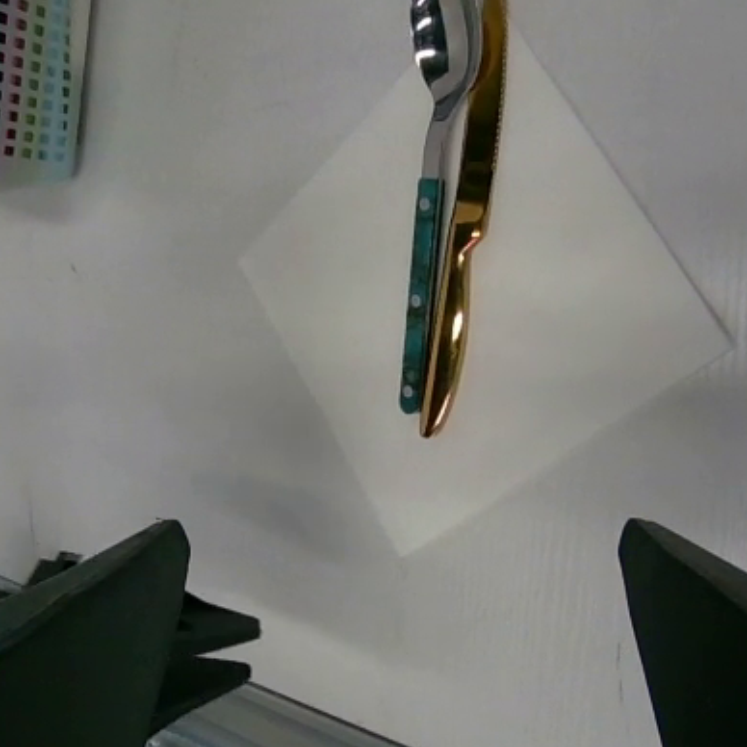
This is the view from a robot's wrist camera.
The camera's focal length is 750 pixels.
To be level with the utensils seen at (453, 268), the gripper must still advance 0.214 m.
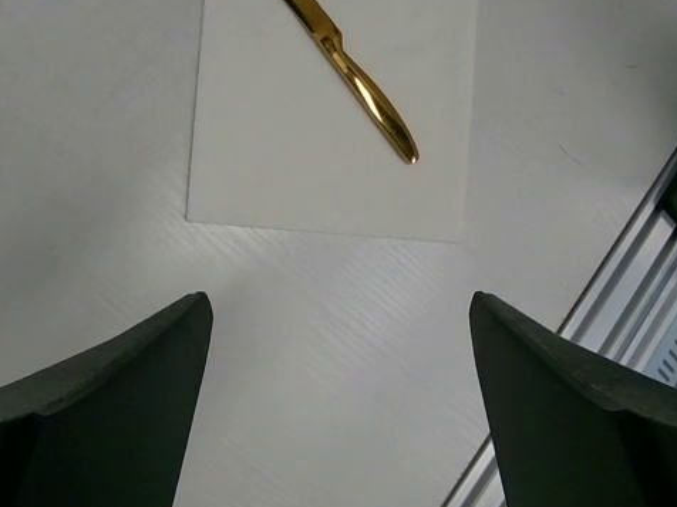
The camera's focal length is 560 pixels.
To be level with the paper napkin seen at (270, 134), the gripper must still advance 0.206 m.
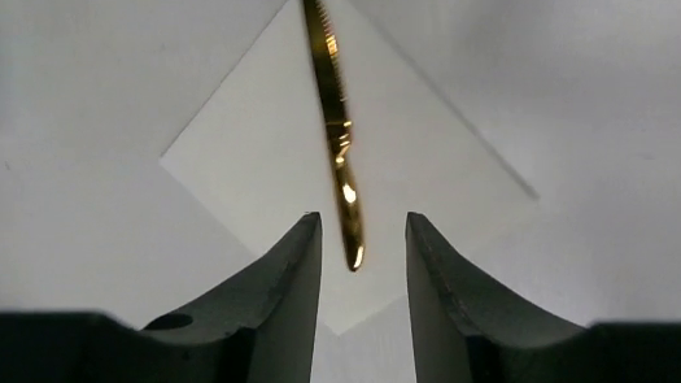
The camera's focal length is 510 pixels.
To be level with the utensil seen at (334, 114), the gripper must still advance 0.154 m.
